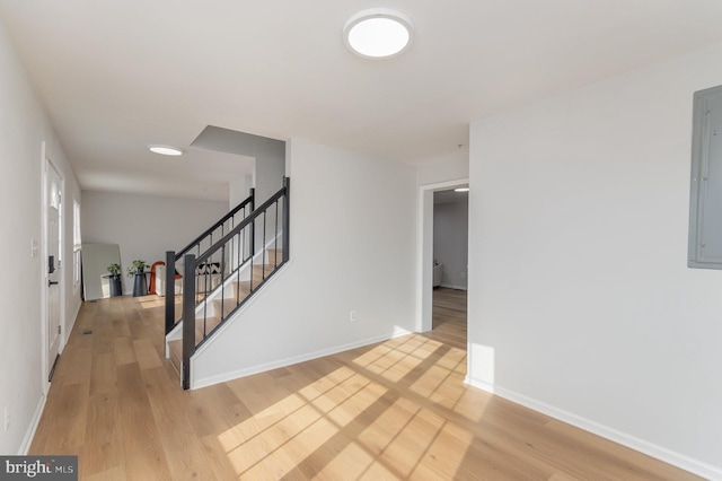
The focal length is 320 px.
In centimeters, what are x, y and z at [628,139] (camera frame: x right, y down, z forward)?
(173, -65, 209)

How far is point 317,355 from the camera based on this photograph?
3.62m

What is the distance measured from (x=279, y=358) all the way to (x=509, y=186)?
2.74m

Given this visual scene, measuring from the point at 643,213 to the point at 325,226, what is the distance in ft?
9.01

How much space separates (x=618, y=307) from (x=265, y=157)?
400cm

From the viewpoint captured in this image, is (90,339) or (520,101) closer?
(520,101)

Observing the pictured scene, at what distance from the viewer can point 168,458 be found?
192 cm

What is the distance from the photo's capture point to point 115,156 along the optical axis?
4316 millimetres

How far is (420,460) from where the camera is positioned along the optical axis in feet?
6.34

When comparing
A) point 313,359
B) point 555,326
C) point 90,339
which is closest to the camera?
point 555,326

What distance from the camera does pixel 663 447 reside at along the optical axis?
1937 mm

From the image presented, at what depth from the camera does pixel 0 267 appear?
5.01 ft

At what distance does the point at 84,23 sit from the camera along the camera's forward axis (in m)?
1.63

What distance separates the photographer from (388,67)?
201cm

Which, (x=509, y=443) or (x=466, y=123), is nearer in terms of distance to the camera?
(x=509, y=443)

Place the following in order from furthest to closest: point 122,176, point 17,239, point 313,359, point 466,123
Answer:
point 122,176 → point 313,359 → point 466,123 → point 17,239

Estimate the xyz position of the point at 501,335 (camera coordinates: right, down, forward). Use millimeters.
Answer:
(1182, 802, 2723)

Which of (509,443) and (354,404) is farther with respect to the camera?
(354,404)

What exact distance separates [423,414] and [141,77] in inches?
122

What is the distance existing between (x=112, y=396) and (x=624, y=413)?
3799 mm

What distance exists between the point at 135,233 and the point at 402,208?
285 inches

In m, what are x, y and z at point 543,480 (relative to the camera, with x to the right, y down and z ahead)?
(1.00, 1.32, 1.78)

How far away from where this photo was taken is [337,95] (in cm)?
240
